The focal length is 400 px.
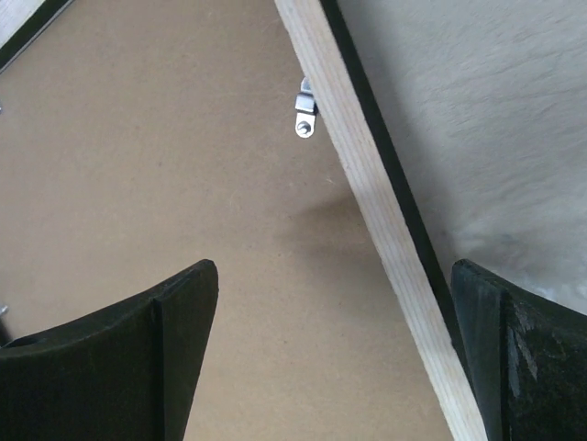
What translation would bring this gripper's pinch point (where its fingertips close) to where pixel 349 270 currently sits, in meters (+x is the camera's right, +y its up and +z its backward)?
(0.010, -0.004, -0.026)

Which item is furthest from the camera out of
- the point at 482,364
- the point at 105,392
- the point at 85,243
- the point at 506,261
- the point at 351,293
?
the point at 85,243

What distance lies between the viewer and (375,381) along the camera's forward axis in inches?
7.30

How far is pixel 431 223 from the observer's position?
0.499 feet

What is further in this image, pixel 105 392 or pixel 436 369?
pixel 436 369

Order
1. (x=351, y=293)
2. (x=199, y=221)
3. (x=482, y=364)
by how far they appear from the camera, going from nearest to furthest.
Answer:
1. (x=482, y=364)
2. (x=351, y=293)
3. (x=199, y=221)

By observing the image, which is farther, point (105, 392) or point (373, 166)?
point (373, 166)

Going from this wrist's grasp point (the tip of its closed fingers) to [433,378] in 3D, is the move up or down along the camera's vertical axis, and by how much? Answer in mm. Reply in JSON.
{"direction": "down", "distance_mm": 50}

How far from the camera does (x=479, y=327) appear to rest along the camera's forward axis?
115mm

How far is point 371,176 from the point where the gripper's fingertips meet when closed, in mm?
38

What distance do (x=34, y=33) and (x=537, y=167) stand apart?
244mm

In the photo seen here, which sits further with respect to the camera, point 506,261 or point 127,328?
point 506,261

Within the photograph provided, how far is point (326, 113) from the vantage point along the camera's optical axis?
0.15 m

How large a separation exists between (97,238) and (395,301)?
0.18 m

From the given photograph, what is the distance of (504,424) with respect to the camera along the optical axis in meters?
0.10

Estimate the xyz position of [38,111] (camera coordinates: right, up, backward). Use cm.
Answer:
(-14.1, 6.0, -23.8)

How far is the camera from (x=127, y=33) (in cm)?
19.5

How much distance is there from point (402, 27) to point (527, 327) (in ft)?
0.35

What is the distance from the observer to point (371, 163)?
0.494 ft

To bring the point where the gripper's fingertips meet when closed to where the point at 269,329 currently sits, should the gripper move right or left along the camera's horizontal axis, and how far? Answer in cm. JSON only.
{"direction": "left", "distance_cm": 2.8}

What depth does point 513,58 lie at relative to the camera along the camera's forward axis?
0.12m

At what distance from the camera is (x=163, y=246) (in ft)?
0.74

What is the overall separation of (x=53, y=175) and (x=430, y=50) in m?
0.22

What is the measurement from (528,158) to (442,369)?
3.63 inches

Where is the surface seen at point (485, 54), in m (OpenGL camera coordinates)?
(0.065, 0.056, -0.128)

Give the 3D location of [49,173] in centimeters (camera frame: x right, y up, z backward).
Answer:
(-14.2, 2.8, -25.0)

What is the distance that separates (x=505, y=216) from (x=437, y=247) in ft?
0.09
